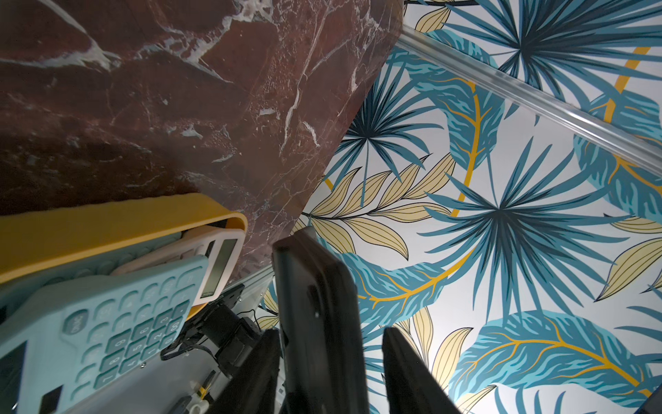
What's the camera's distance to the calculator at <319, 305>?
Approx. 8.4 centimeters.
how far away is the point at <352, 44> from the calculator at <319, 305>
Approx. 46.6 centimeters.
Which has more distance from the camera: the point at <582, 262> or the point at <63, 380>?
The point at <582, 262>.
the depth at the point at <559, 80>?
Approx. 51.4 centimeters.
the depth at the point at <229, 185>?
Approx. 34.5 centimeters.
